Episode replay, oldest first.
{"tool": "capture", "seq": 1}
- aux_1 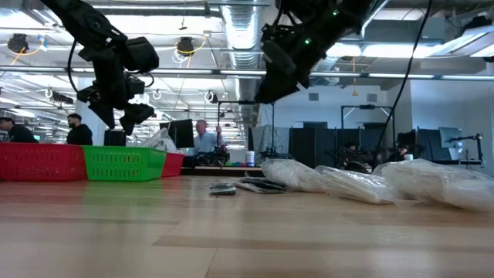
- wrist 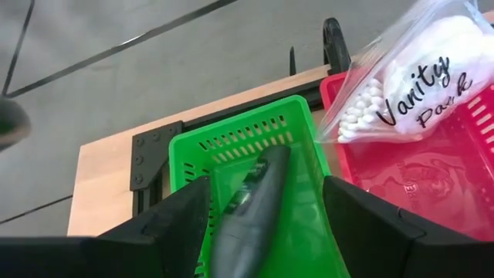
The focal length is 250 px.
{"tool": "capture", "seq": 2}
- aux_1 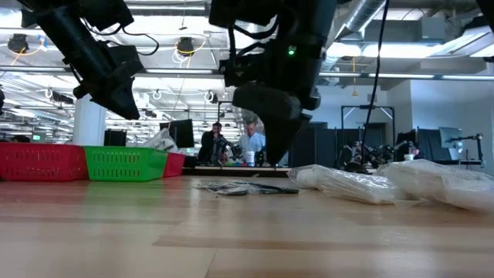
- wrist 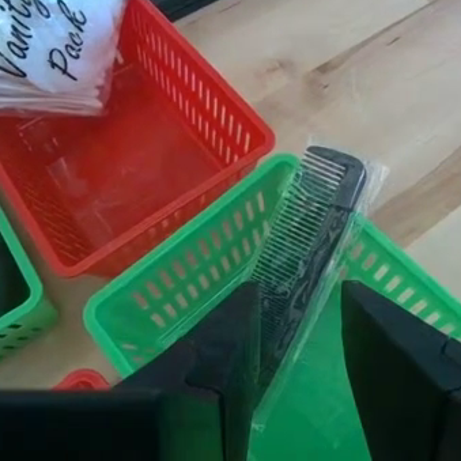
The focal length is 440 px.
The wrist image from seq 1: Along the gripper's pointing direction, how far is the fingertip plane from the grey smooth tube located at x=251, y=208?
59 mm

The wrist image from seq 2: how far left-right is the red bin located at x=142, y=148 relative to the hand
87 mm to the left

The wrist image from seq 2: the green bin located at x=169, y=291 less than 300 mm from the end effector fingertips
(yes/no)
yes

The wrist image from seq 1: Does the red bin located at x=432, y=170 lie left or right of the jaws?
right

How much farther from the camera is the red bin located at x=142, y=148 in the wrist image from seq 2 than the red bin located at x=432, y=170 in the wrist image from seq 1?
86 mm

